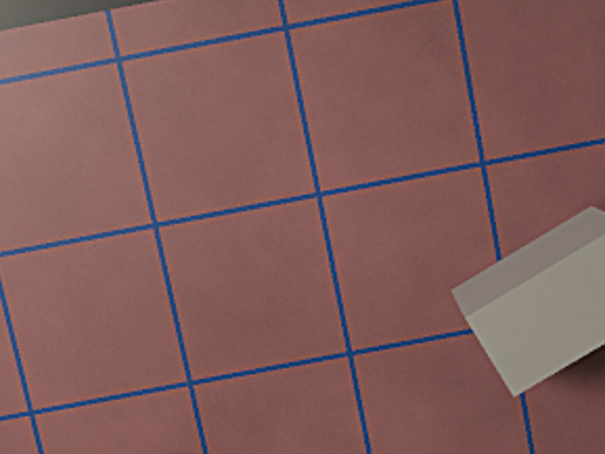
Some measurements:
<question>depth of the block at [562, 298]</question>
<answer>0.248 m</answer>
<question>Report the depth value at the point at [63, 32].</question>
<answer>0.283 m</answer>
<question>Distance of the point at [583, 434] from the lens?</question>
<answer>0.292 m</answer>
<question>camera to the point at [463, 199] distance pls</question>
<answer>0.283 m</answer>
<question>What is the distance between the camera and the point at [264, 34]?</question>
<answer>0.279 m</answer>
<question>Tell me the distance between the camera and the point at [409, 3].</question>
<answer>0.275 m</answer>
